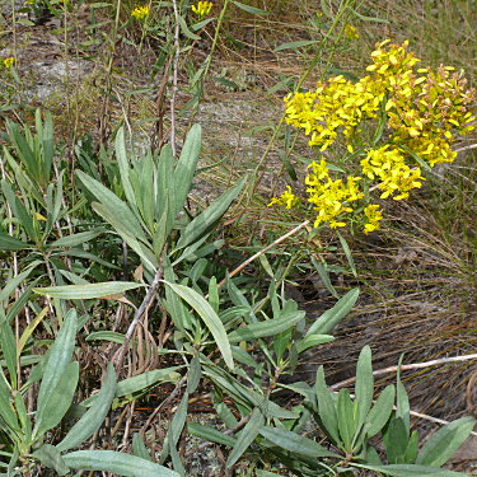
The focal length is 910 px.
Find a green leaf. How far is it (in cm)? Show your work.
Pixel: (57, 378)
Edge pixels: (41, 435), (74, 309)
Apparent size = sqrt((74 - 41)^2 + (435 - 309)^2) = 130 px
Actual size: about 6.3 cm
Distance = focal length * actual size / apparent size = 910 * 6.3 / 130 = 44.1 cm
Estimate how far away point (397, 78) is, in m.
0.531
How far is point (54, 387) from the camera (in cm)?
44.0
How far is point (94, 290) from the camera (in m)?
0.495
